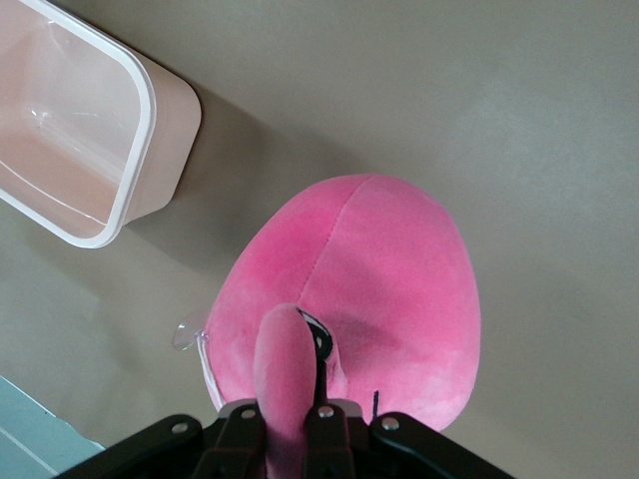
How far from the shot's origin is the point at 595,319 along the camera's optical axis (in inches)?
17.89

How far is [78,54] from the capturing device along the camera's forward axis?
0.546 m

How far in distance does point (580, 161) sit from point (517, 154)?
6.4 centimetres

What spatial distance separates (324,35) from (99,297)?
56.9 cm

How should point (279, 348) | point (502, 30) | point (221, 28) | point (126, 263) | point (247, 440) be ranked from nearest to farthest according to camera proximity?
point (247, 440) → point (279, 348) → point (502, 30) → point (221, 28) → point (126, 263)

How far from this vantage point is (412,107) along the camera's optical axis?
1.483ft

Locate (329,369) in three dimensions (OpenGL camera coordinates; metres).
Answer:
(0.003, -0.052, -0.155)

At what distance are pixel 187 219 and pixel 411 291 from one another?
1.546ft

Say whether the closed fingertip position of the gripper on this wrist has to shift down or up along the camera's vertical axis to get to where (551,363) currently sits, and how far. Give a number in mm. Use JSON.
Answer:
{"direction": "down", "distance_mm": 95}

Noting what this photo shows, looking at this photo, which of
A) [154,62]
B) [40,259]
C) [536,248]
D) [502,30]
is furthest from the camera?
[40,259]

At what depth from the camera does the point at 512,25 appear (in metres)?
0.403

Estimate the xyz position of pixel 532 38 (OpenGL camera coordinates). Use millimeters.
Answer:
(221, 213, -401)

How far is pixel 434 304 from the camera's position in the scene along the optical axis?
0.601ft

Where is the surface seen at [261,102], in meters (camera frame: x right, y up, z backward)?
(-0.079, 0.180, -0.501)

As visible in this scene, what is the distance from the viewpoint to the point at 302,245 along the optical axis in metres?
0.187

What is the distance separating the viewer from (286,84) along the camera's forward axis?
486mm

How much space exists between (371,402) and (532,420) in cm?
46.2

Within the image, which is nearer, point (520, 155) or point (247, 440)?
point (247, 440)

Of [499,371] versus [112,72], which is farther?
[112,72]

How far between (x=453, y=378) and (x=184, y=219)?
0.493 meters

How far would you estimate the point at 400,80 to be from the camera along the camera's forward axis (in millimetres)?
448

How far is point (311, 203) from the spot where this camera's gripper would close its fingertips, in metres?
0.087

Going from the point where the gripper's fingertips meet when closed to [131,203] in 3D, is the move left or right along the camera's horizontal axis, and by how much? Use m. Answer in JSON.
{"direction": "left", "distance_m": 0.210}

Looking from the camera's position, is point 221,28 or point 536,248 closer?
point 536,248

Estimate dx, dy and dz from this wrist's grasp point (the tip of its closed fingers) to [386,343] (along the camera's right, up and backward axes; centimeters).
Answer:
(3.9, 1.4, -0.7)

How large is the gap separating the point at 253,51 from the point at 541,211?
0.400 metres

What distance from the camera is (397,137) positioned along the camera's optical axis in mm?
465
